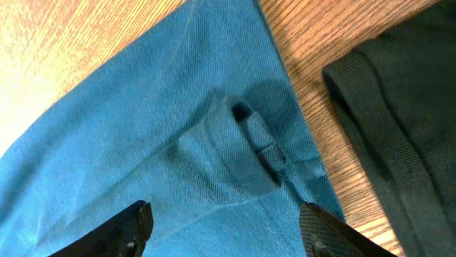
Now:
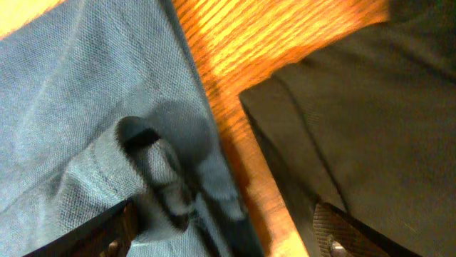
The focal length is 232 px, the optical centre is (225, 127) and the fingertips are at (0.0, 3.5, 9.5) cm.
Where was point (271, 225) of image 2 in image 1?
[348, 185]
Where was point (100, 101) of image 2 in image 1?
[200, 85]
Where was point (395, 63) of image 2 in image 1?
out of view
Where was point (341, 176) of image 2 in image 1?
[419, 138]
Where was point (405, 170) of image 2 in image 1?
out of view
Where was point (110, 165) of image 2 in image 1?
[220, 133]
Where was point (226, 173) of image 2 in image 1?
[309, 136]
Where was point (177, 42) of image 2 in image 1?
[265, 31]
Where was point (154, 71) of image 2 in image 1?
[246, 56]
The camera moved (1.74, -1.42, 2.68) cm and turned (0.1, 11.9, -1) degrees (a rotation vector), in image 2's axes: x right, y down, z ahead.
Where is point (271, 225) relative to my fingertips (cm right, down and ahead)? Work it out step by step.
Match in image 1: (348, 185)
Lens distortion: small
With the camera's turn undone = (348, 185) rotated by (-0.1, -11.9, 1) degrees = (291, 182)
Parallax in y = 182 − 225 = -43 px
Pixels from centre = 182 − 127 = 55 px
Depth = (focal length × move down − pixels from centre × move ahead) ÷ parallax = (232 × (-1.42) − 55 × 2.68) ÷ (-43) = (-329.44 − 147.4) ÷ (-43) = -476.84 ÷ (-43) = 11.1 cm
Right of the camera = (x − centre x) × depth ÷ focal length = (271 − 225) × 11.1 ÷ 232 = 2.2 cm
Down from the camera = (y − centre y) × depth ÷ focal length = (225 − 127) × 11.1 ÷ 232 = 4.7 cm
From the fingertips = (right, down, depth) − fingertips = (2.2, 4.7, 11.1) − (0.0, 3.5, 9.5) = (2.2, 1.2, 1.6) cm
Between the fingers? maybe
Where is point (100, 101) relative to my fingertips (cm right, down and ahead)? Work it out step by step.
Match in image 1: (200, 85)
Lens distortion: small
With the camera's turn undone = (200, 85) rotated by (-0.1, -11.9, 1) degrees = (150, 83)
Parallax in x = 150 − 100 = 50 px
Pixels from centre = 150 − 225 = -75 px
Depth = (focal length × move right − pixels from centre × move ahead) ÷ parallax = (232 × 1.74 − (-75) × 2.68) ÷ 50 = (403.68 − (-201)) ÷ 50 = 604.68 ÷ 50 = 12.1 cm
Right of the camera = (x − centre x) × depth ÷ focal length = (100 − 225) × 12.1 ÷ 232 = -6.5 cm
Down from the camera = (y − centre y) × depth ÷ focal length = (101 − 127) × 12.1 ÷ 232 = -1.4 cm
From the fingertips = (right, down, depth) − fingertips = (-6.5, -1.4, 12.1) − (0.0, 3.5, 9.5) = (-6.5, -4.9, 2.6) cm
Between the fingers? no
